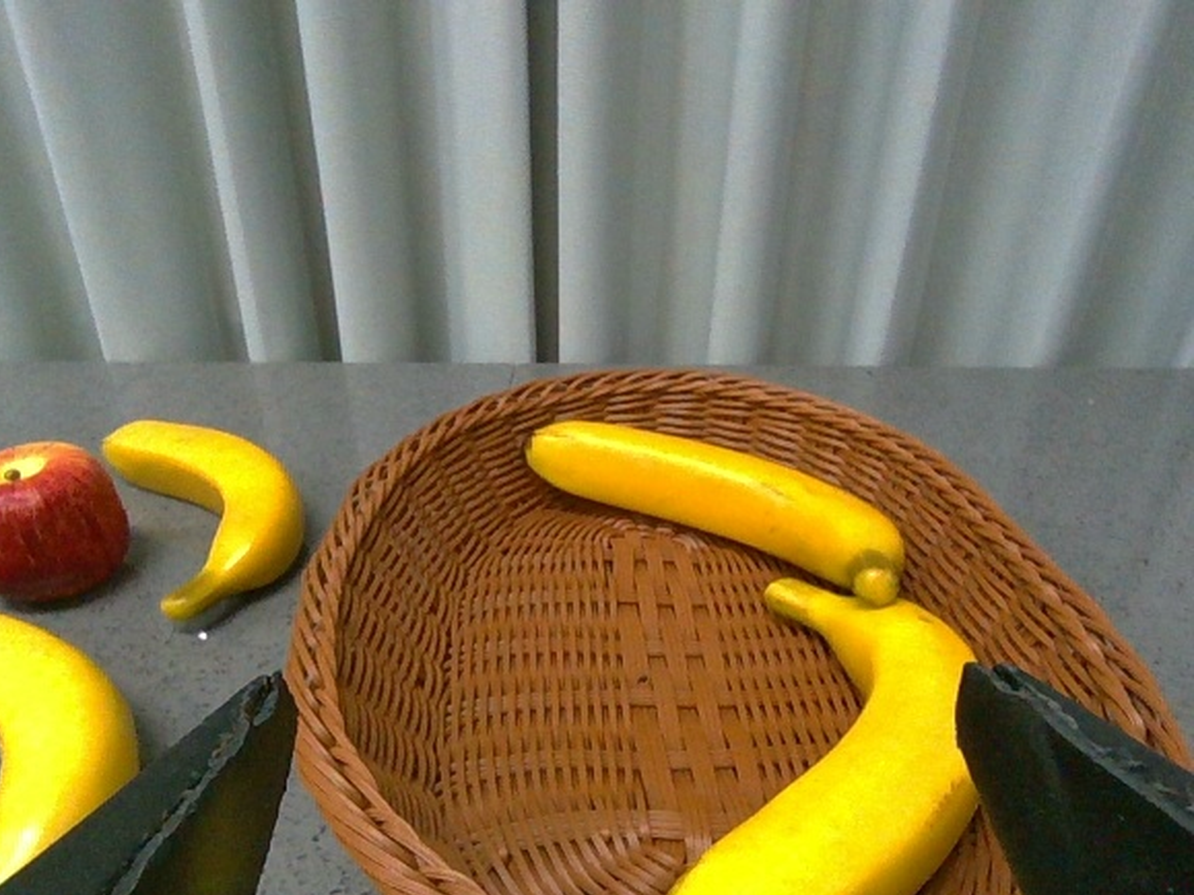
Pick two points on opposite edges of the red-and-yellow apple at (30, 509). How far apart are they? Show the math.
Physical size ≈ 7.1 cm
Edges: (6, 450), (65, 597)
Size in pixels = √((65 − 6)² + (597 − 450)²) = 158 px
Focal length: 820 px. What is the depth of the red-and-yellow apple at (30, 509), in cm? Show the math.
Distance = focal length × physical size / size in pixels = 820 × 7.1 / 158 = 36.8 cm
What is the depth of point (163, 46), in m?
0.563
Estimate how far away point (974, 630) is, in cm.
29.3
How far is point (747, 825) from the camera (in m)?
0.213
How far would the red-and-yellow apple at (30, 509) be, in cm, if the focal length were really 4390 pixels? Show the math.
Distance = focal length × physical size / size in pixels = 4390 × 7.1 / 158 = 197.3 cm
